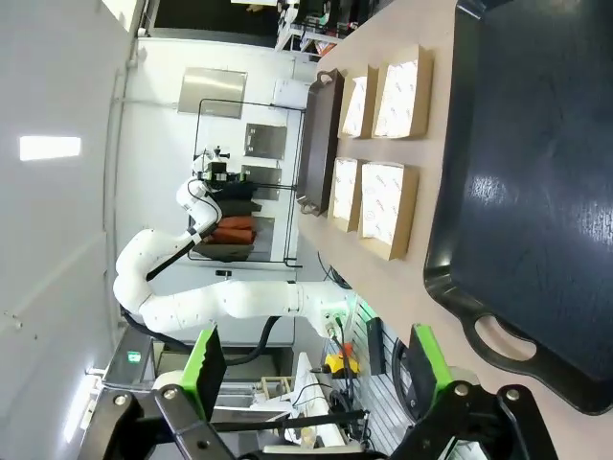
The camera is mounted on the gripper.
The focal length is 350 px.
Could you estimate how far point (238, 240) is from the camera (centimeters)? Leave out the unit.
428.9

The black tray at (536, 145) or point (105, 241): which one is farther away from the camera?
point (105, 241)

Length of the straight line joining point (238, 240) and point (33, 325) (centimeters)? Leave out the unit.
265.1

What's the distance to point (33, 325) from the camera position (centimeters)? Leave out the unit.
208.4

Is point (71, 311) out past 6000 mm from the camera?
Nope

